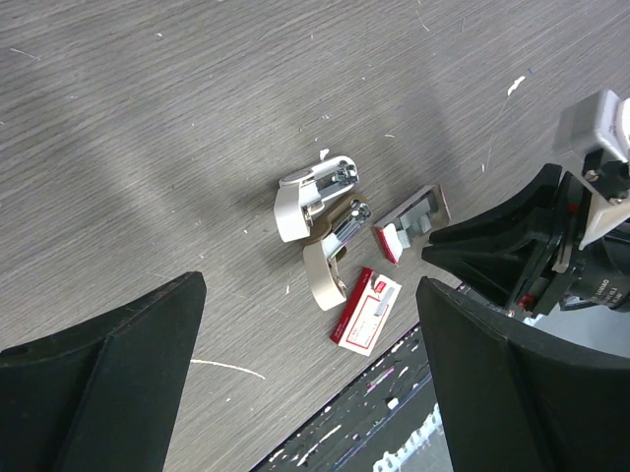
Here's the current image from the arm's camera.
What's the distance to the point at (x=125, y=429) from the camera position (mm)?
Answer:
88 millimetres.
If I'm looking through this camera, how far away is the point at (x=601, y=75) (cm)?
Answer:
46.2 centimetres.
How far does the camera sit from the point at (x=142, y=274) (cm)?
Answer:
24.3 centimetres.
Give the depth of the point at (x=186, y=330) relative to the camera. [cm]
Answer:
12.9 centimetres.
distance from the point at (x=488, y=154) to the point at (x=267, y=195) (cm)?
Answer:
24.0 centimetres.
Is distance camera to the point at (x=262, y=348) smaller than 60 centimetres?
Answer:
Yes.
